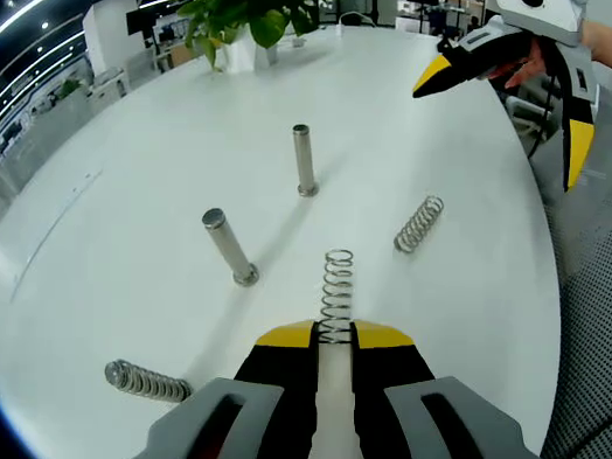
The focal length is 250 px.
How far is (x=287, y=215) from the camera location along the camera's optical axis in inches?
7.57

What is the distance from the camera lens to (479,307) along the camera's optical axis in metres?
0.12

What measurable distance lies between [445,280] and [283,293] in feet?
0.35

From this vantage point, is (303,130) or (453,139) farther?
(453,139)

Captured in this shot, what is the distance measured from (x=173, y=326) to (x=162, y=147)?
26.6 cm

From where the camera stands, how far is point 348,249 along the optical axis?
167 millimetres

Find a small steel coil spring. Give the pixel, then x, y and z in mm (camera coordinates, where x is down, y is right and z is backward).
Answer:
(339,282), at (33, 21, -152)

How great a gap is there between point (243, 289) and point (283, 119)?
0.759 feet

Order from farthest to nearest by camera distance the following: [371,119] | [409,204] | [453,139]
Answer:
[371,119] > [453,139] > [409,204]

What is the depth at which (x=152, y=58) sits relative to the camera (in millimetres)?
2137

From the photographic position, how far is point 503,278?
133mm

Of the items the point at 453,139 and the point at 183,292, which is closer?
the point at 183,292

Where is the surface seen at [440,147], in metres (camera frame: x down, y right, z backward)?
(-0.090, 0.148, -0.233)

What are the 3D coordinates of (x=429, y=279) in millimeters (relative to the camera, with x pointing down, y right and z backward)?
(34, 79, -144)

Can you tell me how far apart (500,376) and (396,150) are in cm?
22.5

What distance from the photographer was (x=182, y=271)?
6.62 inches

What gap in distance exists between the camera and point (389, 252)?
0.528ft

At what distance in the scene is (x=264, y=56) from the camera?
48.4 cm
